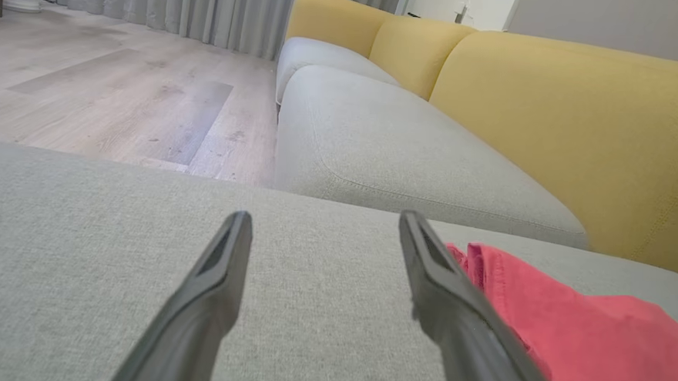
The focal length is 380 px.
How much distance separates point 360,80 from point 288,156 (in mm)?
649

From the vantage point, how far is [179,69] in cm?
222.7

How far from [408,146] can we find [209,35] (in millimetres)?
3190

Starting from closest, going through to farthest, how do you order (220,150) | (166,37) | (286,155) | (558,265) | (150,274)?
(150,274), (558,265), (286,155), (220,150), (166,37)

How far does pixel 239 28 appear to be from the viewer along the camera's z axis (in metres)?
3.339

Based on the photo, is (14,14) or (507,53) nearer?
(507,53)

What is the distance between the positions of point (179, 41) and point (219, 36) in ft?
1.493

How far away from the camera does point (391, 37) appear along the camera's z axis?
2.317 m

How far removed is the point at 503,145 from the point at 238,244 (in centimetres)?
112.4

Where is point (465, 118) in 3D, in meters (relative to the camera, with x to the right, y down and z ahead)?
(0.438, -0.252, 1.325)

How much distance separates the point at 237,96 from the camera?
2032 millimetres

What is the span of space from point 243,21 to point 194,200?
3.432 meters

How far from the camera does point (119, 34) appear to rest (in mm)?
2629

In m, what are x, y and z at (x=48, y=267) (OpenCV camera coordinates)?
(-0.168, 0.045, 0.207)

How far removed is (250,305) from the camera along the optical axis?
22.5 centimetres

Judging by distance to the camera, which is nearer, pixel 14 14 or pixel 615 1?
pixel 615 1

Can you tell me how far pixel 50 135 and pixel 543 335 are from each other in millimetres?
1324

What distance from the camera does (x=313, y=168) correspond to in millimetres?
633

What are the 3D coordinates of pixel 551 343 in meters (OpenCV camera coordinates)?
(0.125, 0.091, 0.224)

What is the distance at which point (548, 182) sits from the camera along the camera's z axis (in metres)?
0.902

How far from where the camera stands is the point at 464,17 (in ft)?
7.116

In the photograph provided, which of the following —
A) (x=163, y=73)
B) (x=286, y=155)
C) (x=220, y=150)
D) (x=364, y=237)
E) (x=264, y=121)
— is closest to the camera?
(x=364, y=237)

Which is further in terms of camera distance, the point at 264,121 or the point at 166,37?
the point at 166,37
